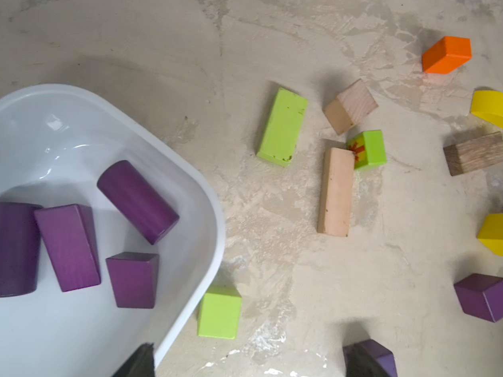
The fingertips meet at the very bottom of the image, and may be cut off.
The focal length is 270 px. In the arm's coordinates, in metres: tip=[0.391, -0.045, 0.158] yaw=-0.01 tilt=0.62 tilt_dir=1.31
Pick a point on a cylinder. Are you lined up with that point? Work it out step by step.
Cylinder: at (137, 201)
Going straight down, the gripper lands at: (227, 295)
Gap right in the image: about -0.066 m
Gap up in the image: about 0.064 m
Image right, in the arm's axes = (cos(yaw), sin(yaw)) = (cos(-0.01), sin(-0.01)) = (1.000, -0.010)
Image up, in the arm's axes = (-sin(yaw), cos(yaw)) = (0.010, 1.000)
Move = gap right * image right + gap up * image up = -0.066 * (1.000, -0.010) + 0.064 * (0.010, 1.000) = (-0.065, 0.065) m
New position = tip + move = (0.391, -0.045) + (-0.065, 0.065) = (0.326, 0.020) m
Distance to move = sqrt((-0.065)^2 + 0.065^2) = 0.092 m
Lined up (within 0.02 m)? 0.092 >= 0.02, so no
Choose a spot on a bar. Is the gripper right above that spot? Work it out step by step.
Bar: at (68, 247)
Going straight down, the gripper lands at: (227, 295)
Gap right in the image: about -0.115 m
Gap up in the image: about 0.034 m
Image right, in the arm's axes = (cos(yaw), sin(yaw)) = (cos(-0.01), sin(-0.01)) = (1.000, -0.010)
Image up, in the arm's axes = (-sin(yaw), cos(yaw)) = (0.010, 1.000)
Move = gap right * image right + gap up * image up = -0.115 * (1.000, -0.010) + 0.034 * (0.010, 1.000) = (-0.115, 0.035) m
New position = tip + move = (0.391, -0.045) + (-0.115, 0.035) = (0.276, -0.010) m
Distance to move = sqrt((-0.115)^2 + 0.035^2) = 0.120 m
Lined up (within 0.02 m)? 0.120 >= 0.02, so no
